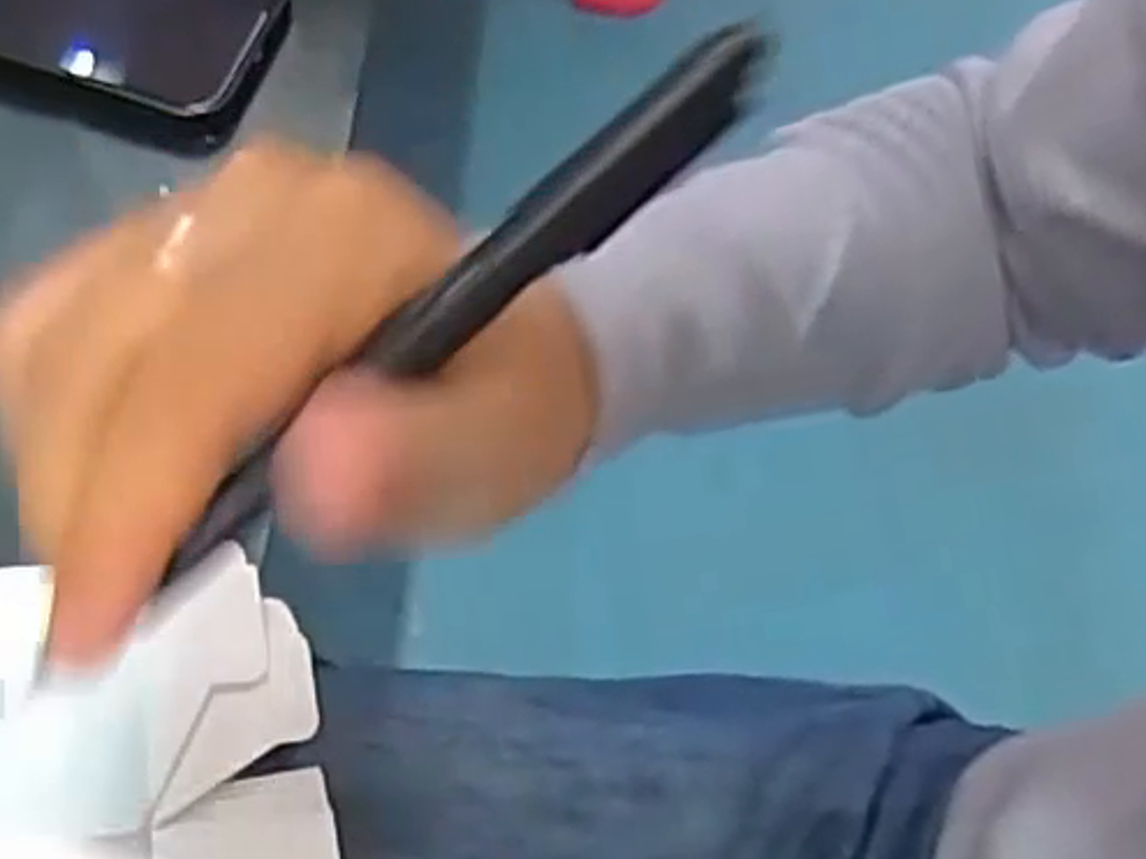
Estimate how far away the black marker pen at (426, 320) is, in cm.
20.6
